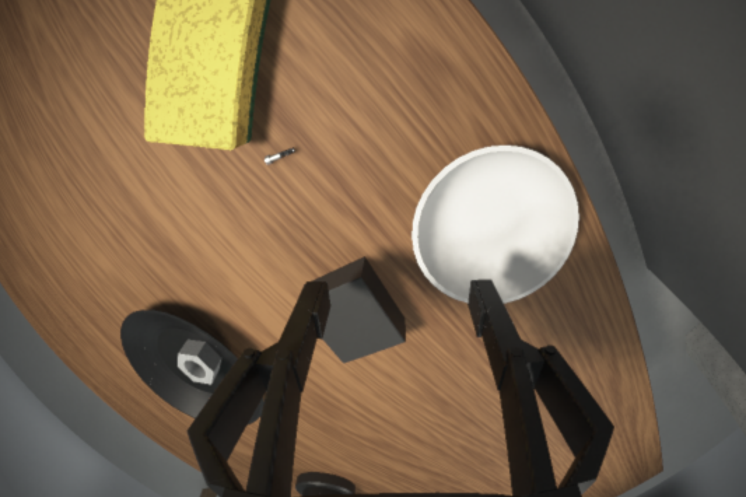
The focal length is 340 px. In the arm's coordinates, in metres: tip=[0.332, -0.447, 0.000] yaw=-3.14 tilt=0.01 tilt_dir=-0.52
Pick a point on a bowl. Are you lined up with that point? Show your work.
Bowl: pixel (496, 223)
Spot straight below the gripper: (399, 245)
Error right in the picture ≈ 0.064 m
Error up in the picture ≈ 0.018 m
Picture right, in the arm's axes = (cos(yaw), sin(yaw)) = (cos(-3.14), sin(-3.14)) = (-1.000, -0.002)
Picture up, in the arm's axes = (-sin(yaw), cos(yaw)) = (0.002, -1.000)
Move = error right × picture right + error up × picture up = 0.064 × (-1.000, -0.002) + 0.018 × (0.002, -1.000) = (-0.064, -0.018) m
New position = tip + move = (0.332, -0.447) + (-0.064, -0.018) = (0.268, -0.465) m
Distance to move = √((-0.064)² + (-0.018)²) = 0.066 m
Lined up (within 0.02 m)? 0.066 ≥ 0.02, so no
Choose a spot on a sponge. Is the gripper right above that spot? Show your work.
Sponge: pixel (206, 55)
Spot straight below the gripper: (399, 245)
Error right in the picture ≈ -0.108 m
Error up in the picture ≈ 0.132 m
Picture right, in the arm's axes = (cos(yaw), sin(yaw)) = (cos(-3.14), sin(-3.14)) = (-1.000, -0.002)
Picture up, in the arm's axes = (-sin(yaw), cos(yaw)) = (0.002, -1.000)
Move = error right × picture right + error up × picture up = -0.108 × (-1.000, -0.002) + 0.132 × (0.002, -1.000) = (0.108, -0.132) m
New position = tip + move = (0.332, -0.447) + (0.108, -0.132) = (0.440, -0.579) m
Distance to move = √(0.108² + (-0.132)²) = 0.171 m
Lined up (within 0.02 m)? 0.171 ≥ 0.02, so no
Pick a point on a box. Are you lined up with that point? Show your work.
Box: pixel (360, 312)
Spot straight below the gripper: (399, 245)
Error right in the picture ≈ -0.026 m
Error up in the picture ≈ -0.036 m
Picture right, in the arm's axes = (cos(yaw), sin(yaw)) = (cos(-3.14), sin(-3.14)) = (-1.000, -0.002)
Picture up, in the arm's axes = (-sin(yaw), cos(yaw)) = (0.002, -1.000)
Move = error right × picture right + error up × picture up = -0.026 × (-1.000, -0.002) + (-0.036) × (0.002, -1.000) = (0.026, 0.036) m
New position = tip + move = (0.332, -0.447) + (0.026, 0.036) = (0.358, -0.411) m
Distance to move = √(0.026² + 0.036²) = 0.044 m
Lined up (within 0.02 m)? 0.044 ≥ 0.02, so no
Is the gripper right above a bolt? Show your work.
Bolt: pixel (279, 156)
Spot straight below the gripper: (399, 245)
Error right in the picture ≈ -0.074 m
Error up in the picture ≈ 0.065 m
Picture right, in the arm's axes = (cos(yaw), sin(yaw)) = (cos(-3.14), sin(-3.14)) = (-1.000, -0.002)
Picture up, in the arm's axes = (-sin(yaw), cos(yaw)) = (0.002, -1.000)
Move = error right × picture right + error up × picture up = -0.074 × (-1.000, -0.002) + 0.065 × (0.002, -1.000) = (0.074, -0.065) m
New position = tip + move = (0.332, -0.447) + (0.074, -0.065) = (0.406, -0.512) m
Distance to move = √(0.074² + (-0.065)²) = 0.098 m
Lined up (within 0.02 m)? 0.098 ≥ 0.02, so no
